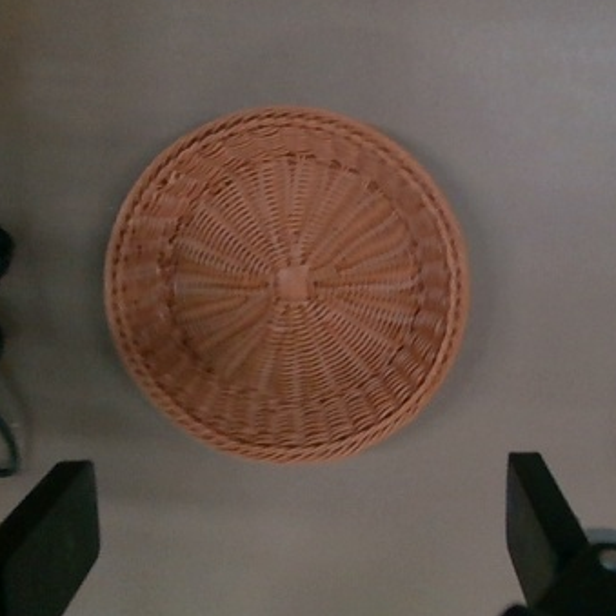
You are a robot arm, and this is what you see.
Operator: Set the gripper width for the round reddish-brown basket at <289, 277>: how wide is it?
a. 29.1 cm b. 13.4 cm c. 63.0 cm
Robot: a. 29.1 cm
